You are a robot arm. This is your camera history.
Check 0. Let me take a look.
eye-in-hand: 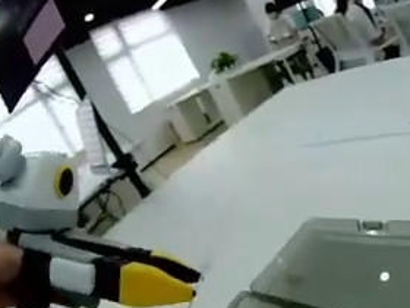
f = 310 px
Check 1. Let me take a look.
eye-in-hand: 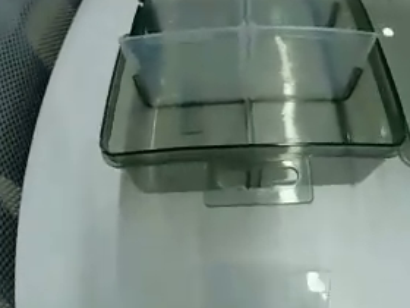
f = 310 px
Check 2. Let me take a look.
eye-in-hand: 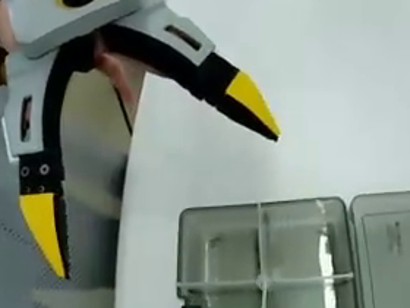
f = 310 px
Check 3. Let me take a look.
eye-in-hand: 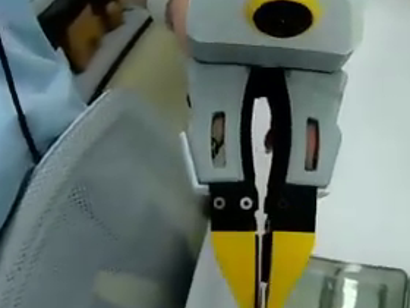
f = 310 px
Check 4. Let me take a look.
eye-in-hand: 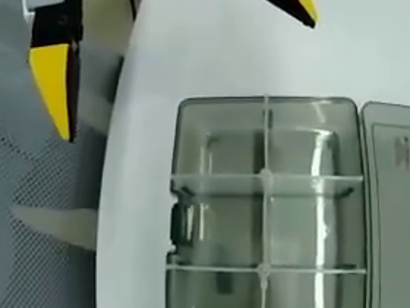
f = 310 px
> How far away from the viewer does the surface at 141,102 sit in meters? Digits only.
0.27
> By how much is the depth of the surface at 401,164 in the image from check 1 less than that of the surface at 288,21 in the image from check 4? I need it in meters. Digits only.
0.12
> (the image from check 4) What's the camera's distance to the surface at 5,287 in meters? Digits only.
0.22
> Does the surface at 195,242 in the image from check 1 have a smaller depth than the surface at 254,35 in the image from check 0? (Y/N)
Y
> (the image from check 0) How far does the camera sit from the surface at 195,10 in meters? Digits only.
5.88
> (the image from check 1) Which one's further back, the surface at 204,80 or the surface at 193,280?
surface at 204,80
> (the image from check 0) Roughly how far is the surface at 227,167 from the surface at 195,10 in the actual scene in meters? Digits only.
5.93
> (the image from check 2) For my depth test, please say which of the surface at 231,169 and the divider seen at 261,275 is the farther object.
surface at 231,169
